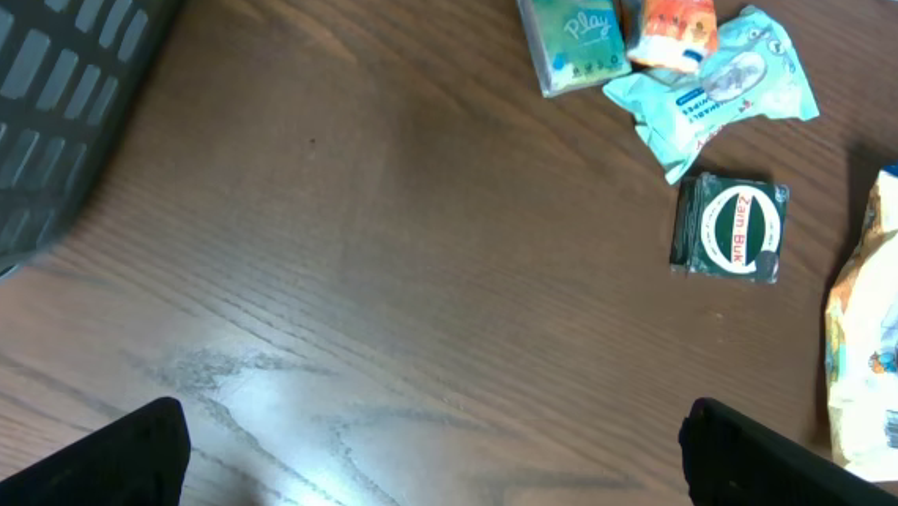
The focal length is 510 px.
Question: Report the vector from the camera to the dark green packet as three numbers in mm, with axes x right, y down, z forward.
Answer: (189, -24, 322)

